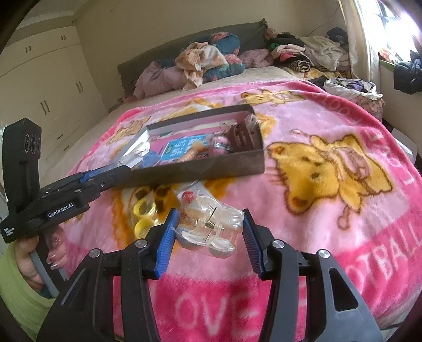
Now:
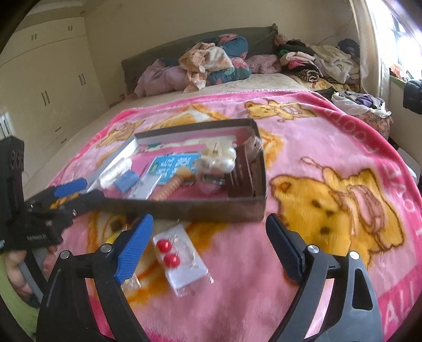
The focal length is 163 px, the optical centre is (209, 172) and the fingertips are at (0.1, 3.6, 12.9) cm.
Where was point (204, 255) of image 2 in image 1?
[222, 201]
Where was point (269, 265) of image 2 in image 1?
[274, 201]
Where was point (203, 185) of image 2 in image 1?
[214, 150]
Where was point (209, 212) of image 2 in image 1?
[221, 168]
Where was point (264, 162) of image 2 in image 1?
[261, 134]
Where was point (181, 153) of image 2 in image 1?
[191, 136]
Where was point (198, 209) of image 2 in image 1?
[213, 165]
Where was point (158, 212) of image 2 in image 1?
[180, 175]
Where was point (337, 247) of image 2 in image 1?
[327, 184]
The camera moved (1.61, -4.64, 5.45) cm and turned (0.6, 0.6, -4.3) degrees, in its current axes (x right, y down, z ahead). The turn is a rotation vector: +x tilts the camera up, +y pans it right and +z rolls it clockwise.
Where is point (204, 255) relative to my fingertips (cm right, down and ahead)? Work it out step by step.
Match in image 1: (222, 201)
Lens distortion: too large to triangulate
Depth by eye ≈ 15.5 cm
Right of the camera ≈ -0.5 cm
Down from the camera ≈ 8.8 cm
From the fingertips = (right, down, depth) - fingertips = (-0.5, 8.8, 15.5) - (0.1, 3.6, 12.9) = (-0.6, 5.2, 2.6) cm
Between the fingers? no
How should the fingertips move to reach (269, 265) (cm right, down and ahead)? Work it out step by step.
Match in image 1: (274, 201)
Lens distortion: too large to triangulate
Depth by eye ≈ 13.0 cm
Right of the camera ≈ 5.7 cm
Down from the camera ≈ 8.9 cm
From the fingertips = (right, down, depth) - fingertips = (5.7, 8.9, 13.0) - (0.1, 3.6, 12.9) = (5.6, 5.3, 0.1) cm
Between the fingers? no
